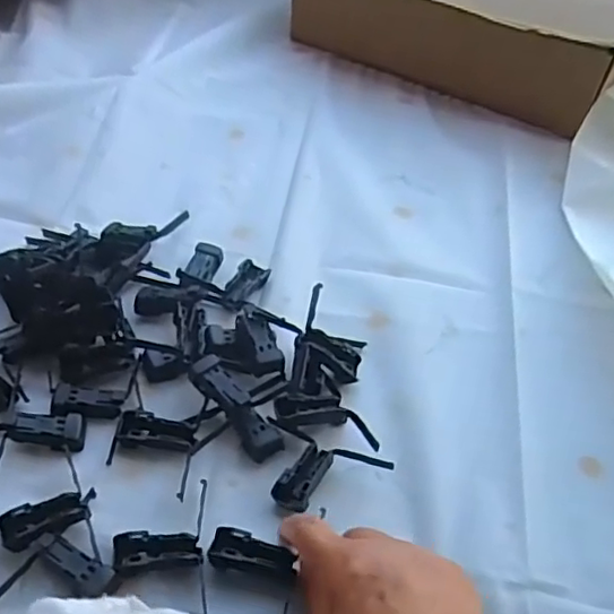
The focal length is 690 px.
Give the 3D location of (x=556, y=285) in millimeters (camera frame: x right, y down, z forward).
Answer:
(182, -11, 537)

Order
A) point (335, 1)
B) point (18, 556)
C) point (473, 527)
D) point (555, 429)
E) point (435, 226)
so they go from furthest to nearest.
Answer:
point (335, 1) > point (435, 226) > point (555, 429) > point (473, 527) > point (18, 556)

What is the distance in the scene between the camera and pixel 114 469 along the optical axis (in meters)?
0.393

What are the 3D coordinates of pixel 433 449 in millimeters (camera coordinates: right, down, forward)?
(77, 90, 425)

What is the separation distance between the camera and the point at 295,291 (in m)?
0.514

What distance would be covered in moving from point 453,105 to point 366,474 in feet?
1.417

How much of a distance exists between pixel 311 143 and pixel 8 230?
0.904 ft

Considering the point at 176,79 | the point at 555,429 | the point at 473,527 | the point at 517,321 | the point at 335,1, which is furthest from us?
the point at 335,1

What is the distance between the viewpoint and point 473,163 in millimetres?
649

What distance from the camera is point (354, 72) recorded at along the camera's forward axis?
2.474ft

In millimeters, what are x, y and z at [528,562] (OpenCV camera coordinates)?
(118, 139, 365)

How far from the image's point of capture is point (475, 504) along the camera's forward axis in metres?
0.395

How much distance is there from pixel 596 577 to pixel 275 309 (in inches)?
10.39

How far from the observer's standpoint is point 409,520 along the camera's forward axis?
0.390 metres

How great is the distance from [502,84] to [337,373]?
0.375 meters

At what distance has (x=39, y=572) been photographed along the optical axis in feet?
1.133

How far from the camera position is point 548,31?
25.86 inches

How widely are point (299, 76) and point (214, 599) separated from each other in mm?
548

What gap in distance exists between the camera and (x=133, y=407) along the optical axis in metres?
0.421

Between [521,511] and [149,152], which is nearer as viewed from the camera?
[521,511]

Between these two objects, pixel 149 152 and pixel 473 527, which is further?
pixel 149 152

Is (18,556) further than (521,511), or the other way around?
(521,511)

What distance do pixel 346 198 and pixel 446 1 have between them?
235 mm
